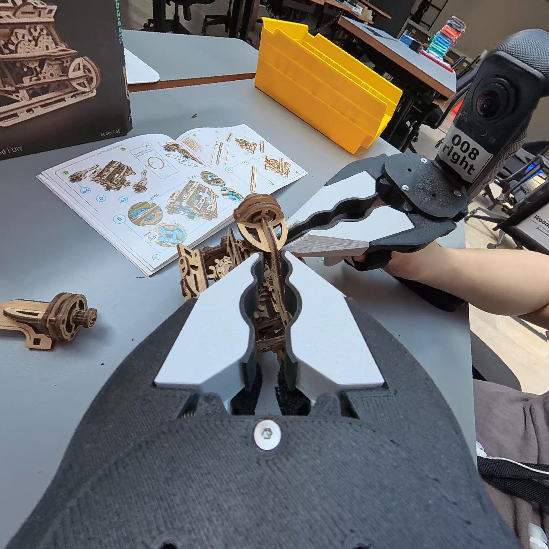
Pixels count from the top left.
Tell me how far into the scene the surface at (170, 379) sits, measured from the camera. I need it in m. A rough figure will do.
0.07 m
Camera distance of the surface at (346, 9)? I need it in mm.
3480 mm
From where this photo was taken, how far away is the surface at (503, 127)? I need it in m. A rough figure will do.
0.14 m
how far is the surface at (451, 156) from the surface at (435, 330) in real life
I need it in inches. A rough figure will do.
8 in
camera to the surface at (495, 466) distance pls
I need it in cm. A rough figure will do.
22 cm
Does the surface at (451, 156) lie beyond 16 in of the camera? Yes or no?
No
